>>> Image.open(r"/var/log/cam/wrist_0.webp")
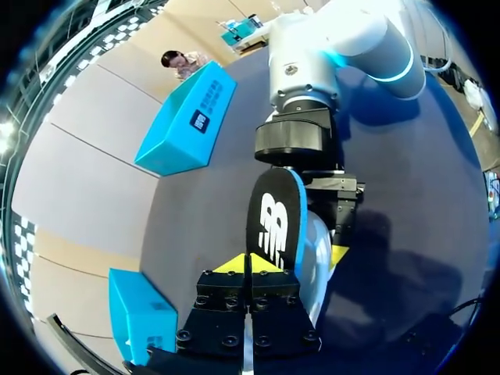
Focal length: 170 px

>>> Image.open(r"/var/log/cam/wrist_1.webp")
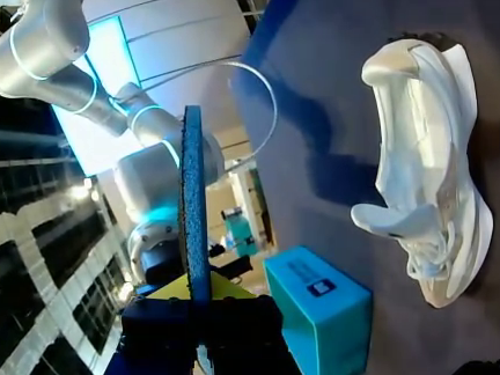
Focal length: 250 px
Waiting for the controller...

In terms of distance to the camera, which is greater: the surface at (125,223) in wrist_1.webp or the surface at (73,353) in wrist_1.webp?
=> The surface at (73,353) in wrist_1.webp.
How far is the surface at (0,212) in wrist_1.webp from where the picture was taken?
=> ~257.5 cm.
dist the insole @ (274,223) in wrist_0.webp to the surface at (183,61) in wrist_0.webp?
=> ~184.8 cm.
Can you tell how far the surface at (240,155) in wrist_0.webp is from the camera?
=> ~37.1 cm.
